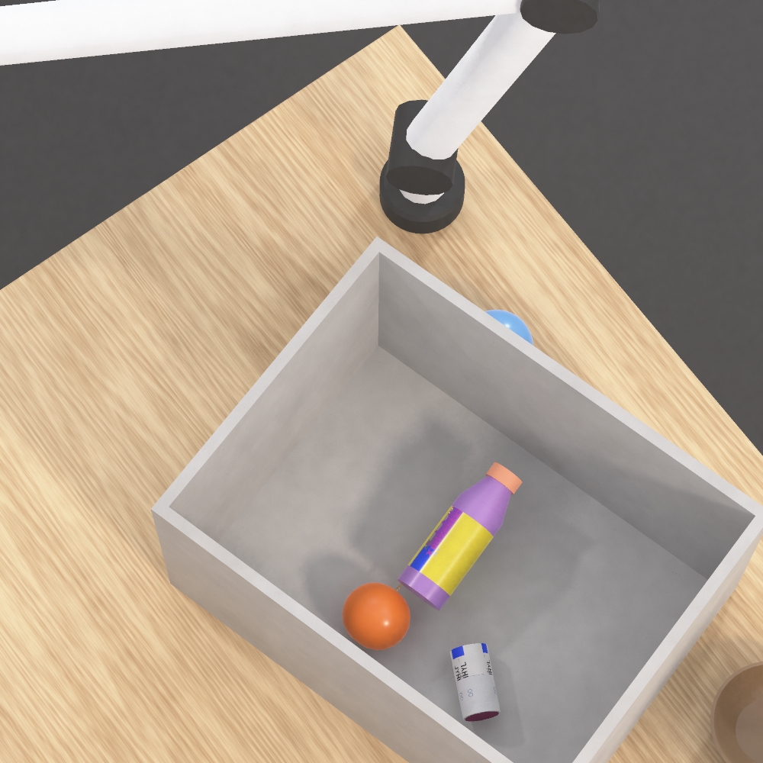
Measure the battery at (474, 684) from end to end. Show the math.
Real span ≈ 6.5 cm
Opposite edges: (467, 645), (482, 720)
Apparent span = sqrt((482 - 467)^2 + (720 - 645)^2) = 76 px
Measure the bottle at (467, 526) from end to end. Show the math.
Real span ≈ 13.5 cm
Opposite edges: (417, 596), (509, 471)
Apparent span = sqrt((509 - 417)^2 + (596 - 471)^2) = 155 px
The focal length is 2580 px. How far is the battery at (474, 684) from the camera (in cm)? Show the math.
Depth = focal length * real span / apparent span = 2580 * 6.5 / 76 = 220.7 cm
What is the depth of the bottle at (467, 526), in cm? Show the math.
Depth = focal length * real span / apparent span = 2580 * 13.5 / 155 = 224.7 cm
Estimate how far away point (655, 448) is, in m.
2.095
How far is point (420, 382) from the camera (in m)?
2.340
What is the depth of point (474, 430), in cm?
232.4
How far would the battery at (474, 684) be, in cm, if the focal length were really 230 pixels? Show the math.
Depth = focal length * real span / apparent span = 230 * 6.5 / 76 = 19.7 cm
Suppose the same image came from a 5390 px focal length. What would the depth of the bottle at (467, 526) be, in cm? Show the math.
Depth = focal length * real span / apparent span = 5390 * 13.5 / 155 = 469.5 cm
